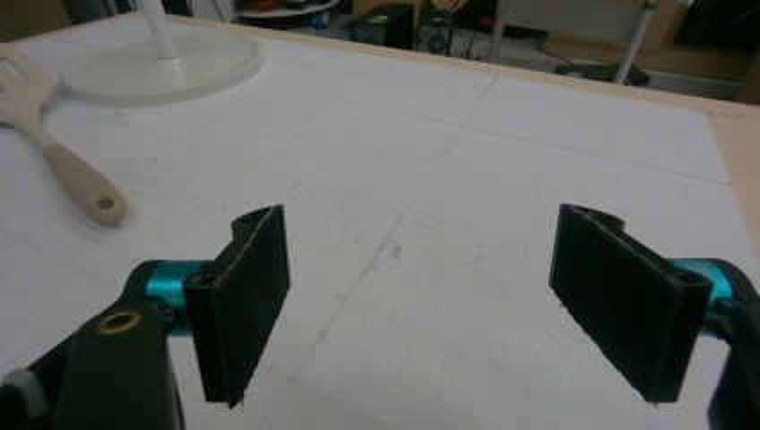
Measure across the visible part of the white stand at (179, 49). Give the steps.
Physical size ≈ 19.7 cm
Edge pixels: (79, 58), (258, 43)
Size in the image = sqrt((258 - 79)^2 + (58 - 43)^2) = 180 px
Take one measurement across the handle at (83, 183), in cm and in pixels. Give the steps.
Physical size ≈ 2.2 cm
Edge pixels: (70, 197), (95, 172)
Size in the image = sqrt((95 - 70)^2 + (197 - 172)^2) = 35 px
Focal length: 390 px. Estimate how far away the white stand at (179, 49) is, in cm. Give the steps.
Distance from the camera = focal length * physical size / size in the image = 390 * 19.7 / 180 = 42.7 cm
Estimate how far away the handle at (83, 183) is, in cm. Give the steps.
Distance from the camera = focal length * physical size / size in the image = 390 * 2.2 / 35 = 24.5 cm
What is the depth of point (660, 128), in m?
0.337
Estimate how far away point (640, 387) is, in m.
0.073
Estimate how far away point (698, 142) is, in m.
0.320
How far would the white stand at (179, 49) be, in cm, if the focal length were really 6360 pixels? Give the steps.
Distance from the camera = focal length * physical size / size in the image = 6360 * 19.7 / 180 = 696.1 cm
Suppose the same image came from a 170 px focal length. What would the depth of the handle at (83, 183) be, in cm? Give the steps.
Distance from the camera = focal length * physical size / size in the image = 170 * 2.2 / 35 = 10.7 cm
